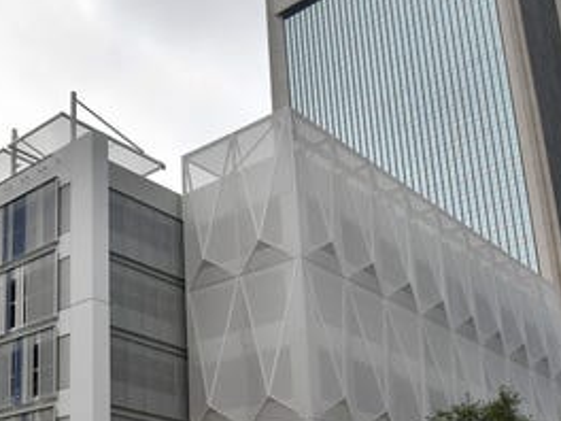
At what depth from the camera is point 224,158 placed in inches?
1564

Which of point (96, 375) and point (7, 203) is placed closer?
point (96, 375)

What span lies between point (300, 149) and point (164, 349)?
9.72 metres

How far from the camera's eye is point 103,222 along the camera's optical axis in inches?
1394

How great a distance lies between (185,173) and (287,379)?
11.1m

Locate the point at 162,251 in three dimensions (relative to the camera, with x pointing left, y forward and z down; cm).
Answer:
(494, 3844, 174)

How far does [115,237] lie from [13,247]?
17.4ft

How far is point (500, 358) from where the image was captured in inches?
2020

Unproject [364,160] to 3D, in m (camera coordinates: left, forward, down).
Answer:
(-3.75, 43.41, -2.23)

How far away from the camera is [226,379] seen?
35.9 m

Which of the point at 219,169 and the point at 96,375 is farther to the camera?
the point at 219,169

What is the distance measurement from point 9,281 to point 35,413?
6.22m

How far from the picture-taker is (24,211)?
38.6 metres

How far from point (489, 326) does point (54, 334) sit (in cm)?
2568

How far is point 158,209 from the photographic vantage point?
3902 cm

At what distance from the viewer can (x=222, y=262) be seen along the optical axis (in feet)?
125

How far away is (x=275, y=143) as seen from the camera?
123 ft

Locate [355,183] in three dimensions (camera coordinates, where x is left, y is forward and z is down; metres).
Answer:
(-3.27, 41.95, -1.13)

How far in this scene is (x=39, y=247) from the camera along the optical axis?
3708cm

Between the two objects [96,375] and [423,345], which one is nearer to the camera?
[96,375]

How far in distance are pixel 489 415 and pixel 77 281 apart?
15.7 metres
